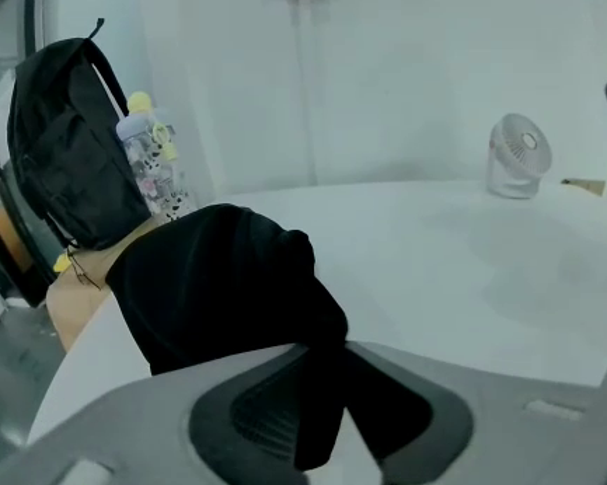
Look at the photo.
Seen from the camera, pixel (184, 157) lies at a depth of 47.3 centimeters.
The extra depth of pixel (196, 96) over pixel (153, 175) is 14.0 centimeters.
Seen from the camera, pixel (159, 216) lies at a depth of 30.1 centimeters.
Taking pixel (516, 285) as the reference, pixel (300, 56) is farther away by 20.6 centimeters.
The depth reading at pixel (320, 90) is 41.9 centimeters.
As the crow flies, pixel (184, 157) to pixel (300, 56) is 35.9 centimeters.
